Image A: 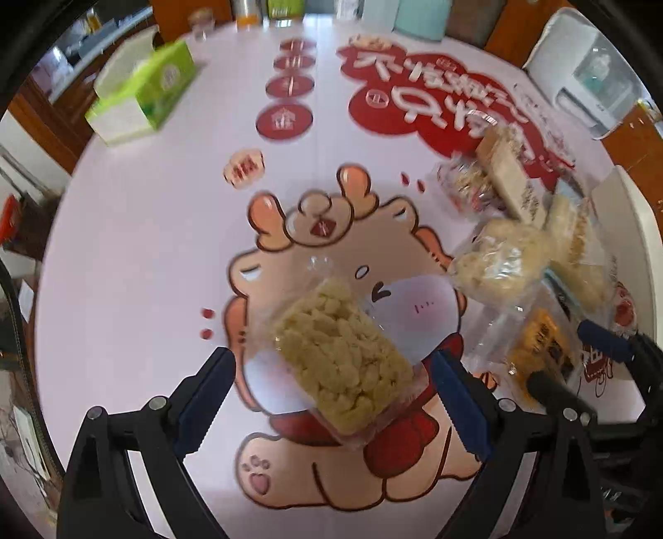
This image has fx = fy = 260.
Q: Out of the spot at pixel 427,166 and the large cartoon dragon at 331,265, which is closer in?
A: large cartoon dragon at 331,265
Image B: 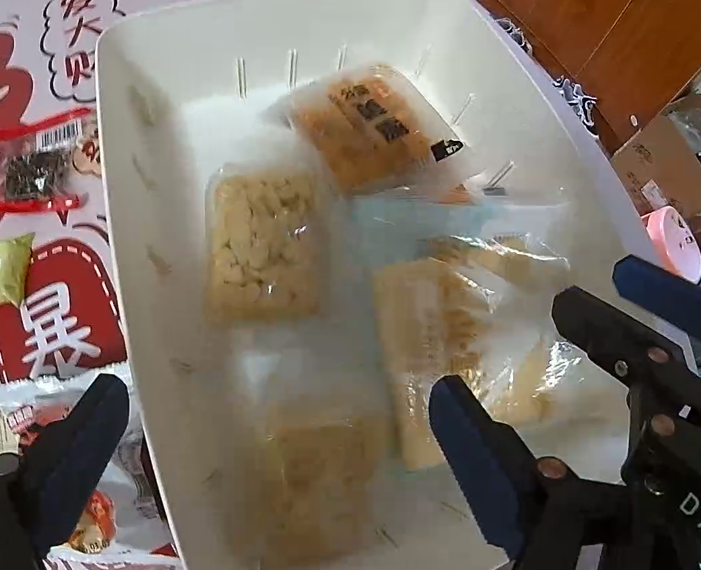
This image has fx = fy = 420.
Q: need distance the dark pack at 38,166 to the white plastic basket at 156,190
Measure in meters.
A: 0.093
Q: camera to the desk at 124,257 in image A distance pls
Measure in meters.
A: 0.159
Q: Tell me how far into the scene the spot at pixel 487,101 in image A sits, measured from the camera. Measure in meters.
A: 0.237
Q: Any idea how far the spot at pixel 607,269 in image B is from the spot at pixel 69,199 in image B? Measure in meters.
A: 0.316
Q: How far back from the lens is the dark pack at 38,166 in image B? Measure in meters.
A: 0.207
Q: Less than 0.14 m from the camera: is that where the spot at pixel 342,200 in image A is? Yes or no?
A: No.
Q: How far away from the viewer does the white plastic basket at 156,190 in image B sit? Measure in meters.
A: 0.218
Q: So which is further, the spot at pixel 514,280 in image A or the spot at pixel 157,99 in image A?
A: spot at pixel 157,99 in image A
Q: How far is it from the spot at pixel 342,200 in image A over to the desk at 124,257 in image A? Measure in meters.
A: 0.183
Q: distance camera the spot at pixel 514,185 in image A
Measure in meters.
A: 0.158
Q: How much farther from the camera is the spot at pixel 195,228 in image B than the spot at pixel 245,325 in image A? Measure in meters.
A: 0.067
